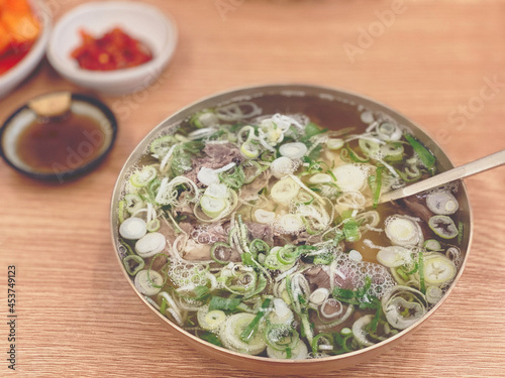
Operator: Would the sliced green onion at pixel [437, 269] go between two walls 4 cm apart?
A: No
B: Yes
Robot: B
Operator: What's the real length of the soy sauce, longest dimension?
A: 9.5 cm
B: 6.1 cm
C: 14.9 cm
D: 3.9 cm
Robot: B
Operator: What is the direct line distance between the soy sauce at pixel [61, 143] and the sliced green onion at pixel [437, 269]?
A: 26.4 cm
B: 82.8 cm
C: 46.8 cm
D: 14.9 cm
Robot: A
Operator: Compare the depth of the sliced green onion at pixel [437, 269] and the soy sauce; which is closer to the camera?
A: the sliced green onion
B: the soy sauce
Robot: A
